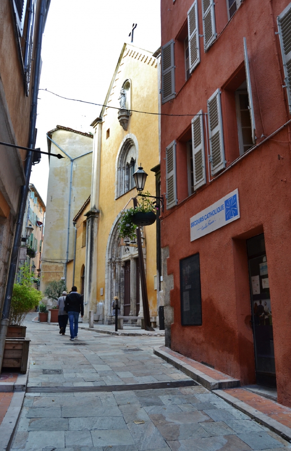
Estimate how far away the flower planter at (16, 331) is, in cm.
751.2
